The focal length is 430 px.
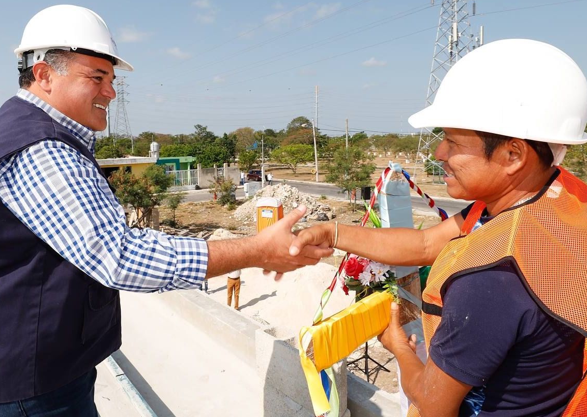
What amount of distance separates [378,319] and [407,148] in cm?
6123

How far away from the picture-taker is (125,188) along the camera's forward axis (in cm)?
1946

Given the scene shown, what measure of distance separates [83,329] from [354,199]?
26036mm

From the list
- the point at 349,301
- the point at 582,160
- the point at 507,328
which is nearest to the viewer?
the point at 507,328

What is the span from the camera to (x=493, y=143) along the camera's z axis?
1.46 metres

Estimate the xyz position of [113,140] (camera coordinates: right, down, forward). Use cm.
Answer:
(-2169, -823, 5225)

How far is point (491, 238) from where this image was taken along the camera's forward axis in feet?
4.31

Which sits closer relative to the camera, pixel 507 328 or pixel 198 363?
pixel 507 328

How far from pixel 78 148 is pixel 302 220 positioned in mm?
21682

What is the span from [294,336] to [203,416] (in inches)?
57.2

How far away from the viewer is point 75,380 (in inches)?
79.7

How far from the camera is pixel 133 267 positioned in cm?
171

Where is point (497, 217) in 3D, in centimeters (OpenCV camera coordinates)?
(66, 3, 140)

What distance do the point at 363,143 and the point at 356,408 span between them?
5567cm

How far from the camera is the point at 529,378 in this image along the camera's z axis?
4.38 feet

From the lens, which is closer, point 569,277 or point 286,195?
point 569,277

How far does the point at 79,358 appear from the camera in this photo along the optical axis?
76.3 inches

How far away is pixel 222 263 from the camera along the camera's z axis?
1.89 metres

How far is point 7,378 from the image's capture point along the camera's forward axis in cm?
178

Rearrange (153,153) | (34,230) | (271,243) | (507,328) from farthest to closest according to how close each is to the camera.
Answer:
1. (153,153)
2. (271,243)
3. (34,230)
4. (507,328)

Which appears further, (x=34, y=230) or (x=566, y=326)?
(x=34, y=230)

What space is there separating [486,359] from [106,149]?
42753mm

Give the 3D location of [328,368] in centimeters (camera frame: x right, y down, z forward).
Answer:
(18, 79, 215)
